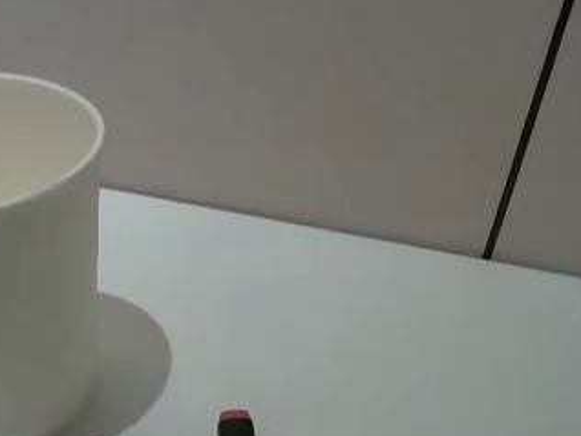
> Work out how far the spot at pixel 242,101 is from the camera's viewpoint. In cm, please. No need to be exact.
It's 37 cm away.
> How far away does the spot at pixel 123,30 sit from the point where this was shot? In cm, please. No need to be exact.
It's 36 cm away.
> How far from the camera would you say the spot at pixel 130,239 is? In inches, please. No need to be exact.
Estimated at 15 in.
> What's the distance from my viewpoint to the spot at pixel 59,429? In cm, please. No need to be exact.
It's about 27 cm away.
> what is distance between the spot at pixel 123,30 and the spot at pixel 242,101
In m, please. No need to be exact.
Roughly 0.07 m.
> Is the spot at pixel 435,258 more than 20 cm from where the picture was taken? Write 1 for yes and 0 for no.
1
